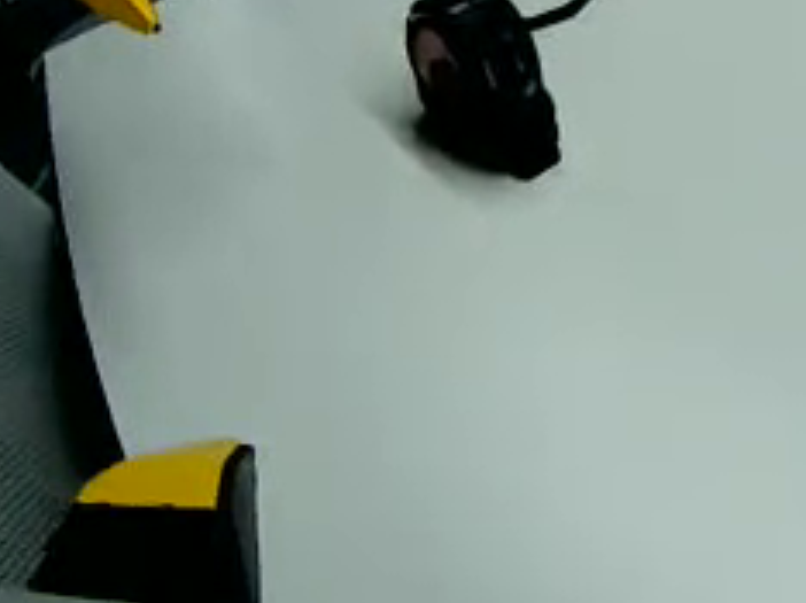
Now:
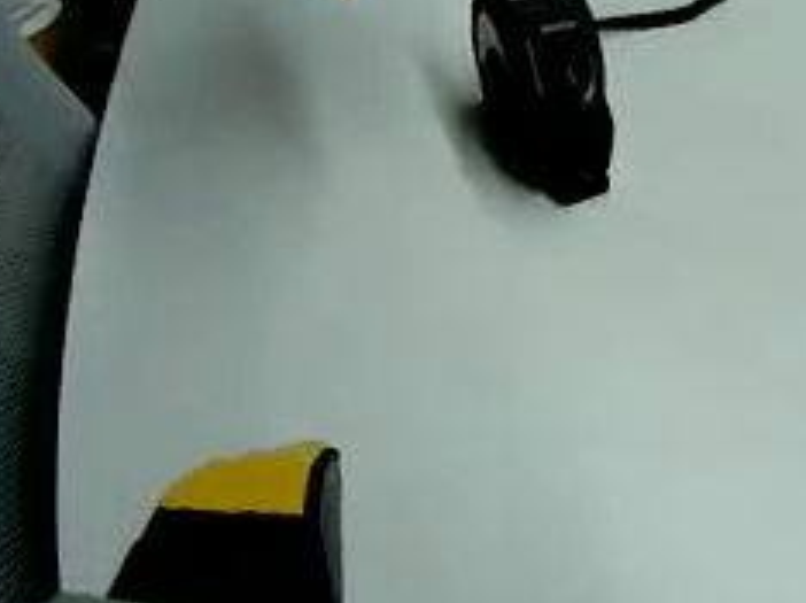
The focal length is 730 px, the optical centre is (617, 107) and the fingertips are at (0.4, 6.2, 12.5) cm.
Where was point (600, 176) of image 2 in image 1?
[553, 151]
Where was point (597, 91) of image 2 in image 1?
[536, 80]
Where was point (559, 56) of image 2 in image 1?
[508, 52]
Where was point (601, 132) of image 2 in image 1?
[546, 114]
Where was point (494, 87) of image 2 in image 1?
[438, 95]
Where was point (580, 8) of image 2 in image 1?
[510, 11]
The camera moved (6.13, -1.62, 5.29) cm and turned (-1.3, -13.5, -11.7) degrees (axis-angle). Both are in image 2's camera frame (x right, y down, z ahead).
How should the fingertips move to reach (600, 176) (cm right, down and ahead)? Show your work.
Match in image 1: (553, 151)
Lens distortion: small
Corrected for the turn = (553, 151) rotated by (1.3, 13.5, 11.7) degrees = (719, 138)
Disparity in x = 719 - 600 = 119 px
Pixels from centre = 719 - 617 = 102 px
Depth = (focal length * move right - pixels from centre * move ahead) / disparity = (730 * 6.13 - 102 * 5.29) / 119 = (4474.9 - 539.58) / 119 = 3935.32 / 119 = 33.1 cm
Right of the camera = (x - centre x) * depth / focal length = (600 - 617) * 33.1 / 730 = -0.8 cm
Down from the camera = (y - centre y) * depth / focal length = (176 - 107) * 33.1 / 730 = 3.1 cm
Offset = (right, down, depth) - fingertips = (-0.8, 3.1, 33.1) - (0.4, 6.2, 12.5) = (-1.2, -3.1, 20.6) cm
Between the fingers? no
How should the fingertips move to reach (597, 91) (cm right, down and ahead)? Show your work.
Match in image 1: (536, 80)
Lens distortion: small
Corrected for the turn = (536, 80) rotated by (1.3, 13.5, 11.7) degrees = (717, 65)
Disparity in x = 717 - 597 = 120 px
Pixels from centre = 717 - 617 = 100 px
Depth = (focal length * move right - pixels from centre * move ahead) / disparity = (730 * 6.13 - 100 * 5.29) / 120 = (4474.9 - 529) / 120 = 3945.9 / 120 = 32.9 cm
Right of the camera = (x - centre x) * depth / focal length = (597 - 617) * 32.9 / 730 = -0.9 cm
Down from the camera = (y - centre y) * depth / focal length = (91 - 107) * 32.9 / 730 = -0.7 cm
Offset = (right, down, depth) - fingertips = (-0.9, -0.7, 32.9) - (0.4, 6.2, 12.5) = (-1.3, -6.9, 20.4) cm
Between the fingers? no
